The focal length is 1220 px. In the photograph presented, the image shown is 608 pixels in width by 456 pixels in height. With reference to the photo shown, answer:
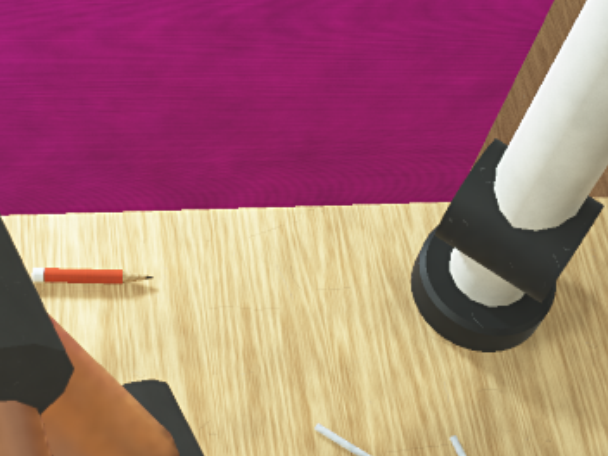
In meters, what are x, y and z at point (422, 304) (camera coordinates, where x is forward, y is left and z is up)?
(0.932, -0.091, -0.059)

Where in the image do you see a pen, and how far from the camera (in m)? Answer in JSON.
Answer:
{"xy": [85, 275], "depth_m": 0.901}

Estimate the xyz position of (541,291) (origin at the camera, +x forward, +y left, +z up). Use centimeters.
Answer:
(84.8, -16.6, -4.4)

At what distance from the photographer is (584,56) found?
2.379ft

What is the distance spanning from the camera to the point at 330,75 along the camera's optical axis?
1285 mm

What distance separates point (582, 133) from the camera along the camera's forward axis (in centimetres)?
75.8

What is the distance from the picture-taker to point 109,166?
53.70 inches

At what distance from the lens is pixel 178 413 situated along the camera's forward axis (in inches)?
26.75

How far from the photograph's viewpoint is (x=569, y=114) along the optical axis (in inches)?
29.70

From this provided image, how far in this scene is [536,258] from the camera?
837mm

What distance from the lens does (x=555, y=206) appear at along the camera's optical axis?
0.81 metres
